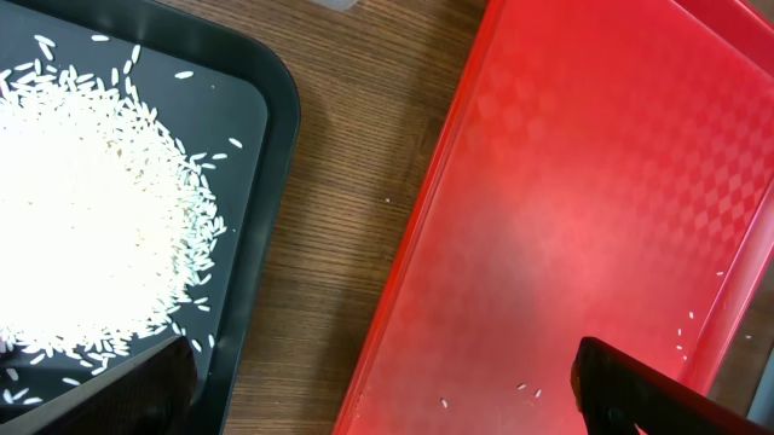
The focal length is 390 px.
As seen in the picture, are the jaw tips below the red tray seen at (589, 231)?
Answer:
Yes
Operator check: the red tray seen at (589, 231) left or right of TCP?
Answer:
Right
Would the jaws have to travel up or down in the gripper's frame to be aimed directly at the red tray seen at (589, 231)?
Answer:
Down
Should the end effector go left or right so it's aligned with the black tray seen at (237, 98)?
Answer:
Left
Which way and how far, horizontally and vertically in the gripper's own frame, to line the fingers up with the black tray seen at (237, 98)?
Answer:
Left by 0.066 metres, up by 0.044 metres
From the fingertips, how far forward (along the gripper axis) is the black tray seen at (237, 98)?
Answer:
0.108 metres
